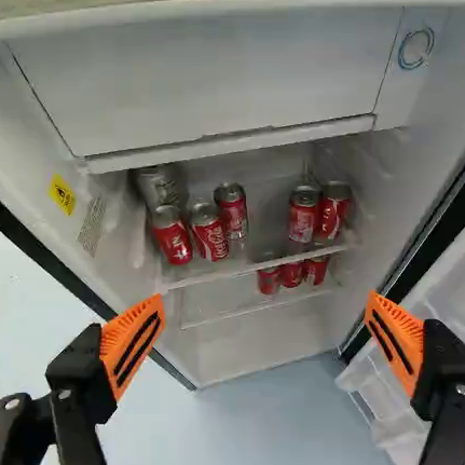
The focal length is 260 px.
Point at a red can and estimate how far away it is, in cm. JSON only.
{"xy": [169, 230], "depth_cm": 41.6}
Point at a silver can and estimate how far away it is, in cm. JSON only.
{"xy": [158, 183], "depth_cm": 41.9}
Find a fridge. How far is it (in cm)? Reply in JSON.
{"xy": [411, 95], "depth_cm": 30.2}
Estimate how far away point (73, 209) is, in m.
0.251
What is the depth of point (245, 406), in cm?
67.6
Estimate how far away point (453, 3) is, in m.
0.163
